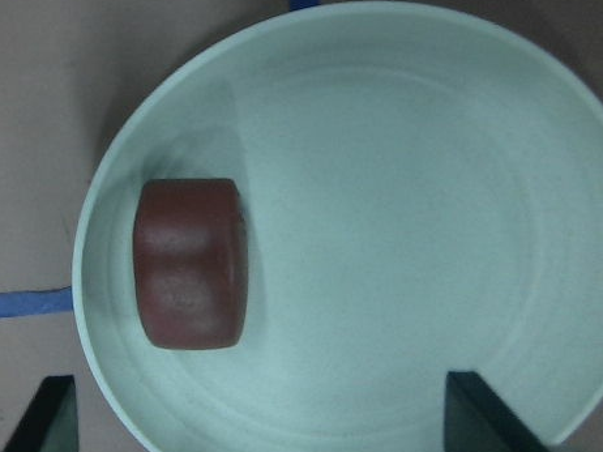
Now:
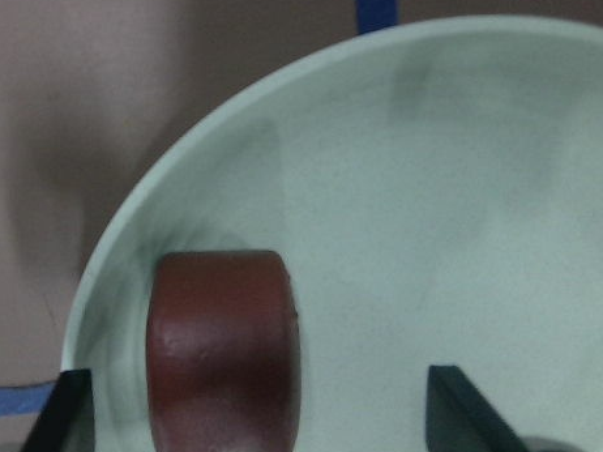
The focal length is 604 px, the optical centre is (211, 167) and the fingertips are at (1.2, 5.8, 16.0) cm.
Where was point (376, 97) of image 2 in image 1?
[304, 63]
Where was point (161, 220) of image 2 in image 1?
[146, 155]
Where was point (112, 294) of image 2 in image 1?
[111, 210]
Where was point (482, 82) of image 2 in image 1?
[382, 54]
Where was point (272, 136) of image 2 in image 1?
[228, 92]
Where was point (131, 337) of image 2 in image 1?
[126, 247]
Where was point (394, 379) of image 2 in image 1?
[331, 288]
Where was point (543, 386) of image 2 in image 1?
[450, 298]
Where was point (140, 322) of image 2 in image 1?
[131, 232]
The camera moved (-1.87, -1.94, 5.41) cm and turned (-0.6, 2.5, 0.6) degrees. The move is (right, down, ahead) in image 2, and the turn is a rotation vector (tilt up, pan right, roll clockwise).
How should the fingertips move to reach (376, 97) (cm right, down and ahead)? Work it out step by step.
Same point in image 1: (304, 63)
Lens distortion: small
With the camera's turn undone = (304, 63) rotated by (0.6, -2.5, -0.6) degrees = (276, 56)
Disparity in x = 276 - 376 = -100 px
Pixels from centre = 276 - 211 = 65 px
Depth = (focal length * move right - pixels from centre * move ahead) / disparity = (604 * (-1.87) - 65 * 5.41) / (-100) = (-1129.48 - 351.65) / (-100) = -1481.13 / (-100) = 14.8 cm
Right of the camera = (x - centre x) * depth / focal length = (376 - 211) * 14.8 / 604 = 4.0 cm
Down from the camera = (y - centre y) * depth / focal length = (97 - 167) * 14.8 / 604 = -1.7 cm
Offset = (right, down, depth) - fingertips = (4.0, -1.7, 14.8) - (1.2, 5.8, 16.0) = (2.8, -7.5, -1.2) cm
Would the fingertips close on that exact spot? no
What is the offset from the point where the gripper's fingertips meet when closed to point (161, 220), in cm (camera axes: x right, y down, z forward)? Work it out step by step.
Same point in image 1: (146, 155)
Lens distortion: small
With the camera's turn undone = (146, 155) rotated by (0.6, -2.5, -0.6) degrees = (119, 149)
Disparity in y = 149 - 220 = -71 px
Pixels from centre = 149 - 167 = -18 px
Depth = (focal length * move down - pixels from centre * move ahead) / disparity = (604 * (-1.94) - (-18) * 5.41) / (-71) = (-1171.76 - (-97.38)) / (-71) = -1074.38 / (-71) = 15.1 cm
Right of the camera = (x - centre x) * depth / focal length = (161 - 211) * 15.1 / 604 = -1.2 cm
Down from the camera = (y - centre y) * depth / focal length = (220 - 167) * 15.1 / 604 = 1.3 cm
Offset = (right, down, depth) - fingertips = (-1.2, 1.3, 15.1) - (1.2, 5.8, 16.0) = (-2.4, -4.5, -0.9) cm
Would the fingertips close on that exact spot? no
